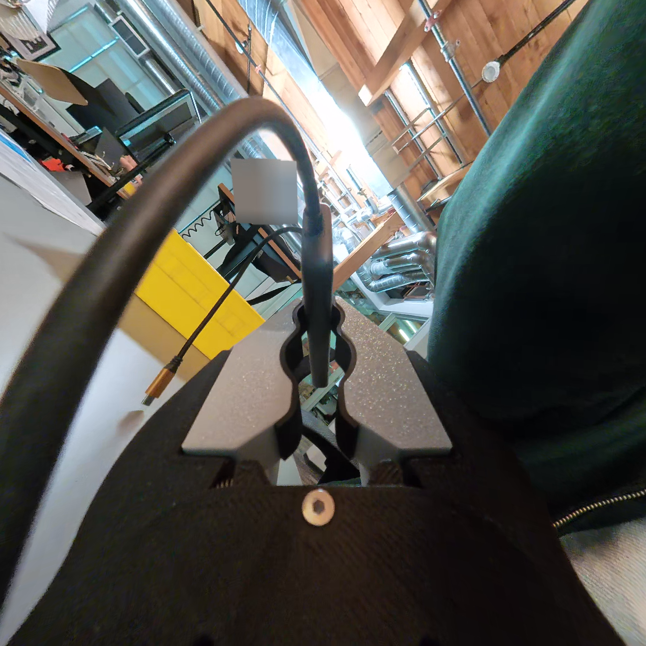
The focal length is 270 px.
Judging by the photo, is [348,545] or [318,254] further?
[318,254]

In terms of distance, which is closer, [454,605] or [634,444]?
[454,605]

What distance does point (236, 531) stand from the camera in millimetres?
47

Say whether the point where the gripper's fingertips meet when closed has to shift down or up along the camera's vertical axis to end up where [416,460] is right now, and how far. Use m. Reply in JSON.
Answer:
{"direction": "down", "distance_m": 0.046}

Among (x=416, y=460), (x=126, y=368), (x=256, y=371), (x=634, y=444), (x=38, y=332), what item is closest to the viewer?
(x=38, y=332)

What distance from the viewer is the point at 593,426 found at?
5.49 inches

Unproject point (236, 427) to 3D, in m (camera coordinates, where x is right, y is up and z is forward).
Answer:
(-0.022, -0.026, 0.069)

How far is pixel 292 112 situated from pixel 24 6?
5211 millimetres

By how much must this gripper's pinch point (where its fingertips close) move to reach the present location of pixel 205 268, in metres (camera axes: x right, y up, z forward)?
(-0.170, 0.064, 0.238)

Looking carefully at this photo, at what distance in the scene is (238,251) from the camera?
177.5 centimetres

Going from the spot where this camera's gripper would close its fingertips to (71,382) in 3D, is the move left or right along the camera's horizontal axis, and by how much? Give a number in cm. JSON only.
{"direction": "left", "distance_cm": 3.4}

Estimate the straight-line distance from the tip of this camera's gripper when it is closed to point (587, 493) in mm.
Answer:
197

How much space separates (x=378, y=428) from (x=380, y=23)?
371.9 centimetres

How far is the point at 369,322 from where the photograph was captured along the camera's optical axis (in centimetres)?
11.0

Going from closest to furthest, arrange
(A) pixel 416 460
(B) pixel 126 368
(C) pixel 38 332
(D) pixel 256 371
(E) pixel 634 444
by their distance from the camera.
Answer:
(C) pixel 38 332, (A) pixel 416 460, (D) pixel 256 371, (E) pixel 634 444, (B) pixel 126 368

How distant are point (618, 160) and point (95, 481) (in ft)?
0.762

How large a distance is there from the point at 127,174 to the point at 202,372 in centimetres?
137.0

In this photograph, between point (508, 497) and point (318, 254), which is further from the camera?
point (318, 254)

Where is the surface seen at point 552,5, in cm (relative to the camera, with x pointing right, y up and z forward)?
(143.2, 197.9, 169.0)

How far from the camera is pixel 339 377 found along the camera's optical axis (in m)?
4.271

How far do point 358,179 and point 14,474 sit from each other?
3437 mm

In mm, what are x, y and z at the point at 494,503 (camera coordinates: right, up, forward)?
(35, -36, 54)

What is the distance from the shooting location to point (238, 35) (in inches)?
158.51

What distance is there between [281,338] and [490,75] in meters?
2.891

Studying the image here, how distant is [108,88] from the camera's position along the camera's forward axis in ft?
15.434

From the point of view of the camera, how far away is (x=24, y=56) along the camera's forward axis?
2.201 metres

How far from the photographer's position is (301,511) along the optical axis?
50 mm
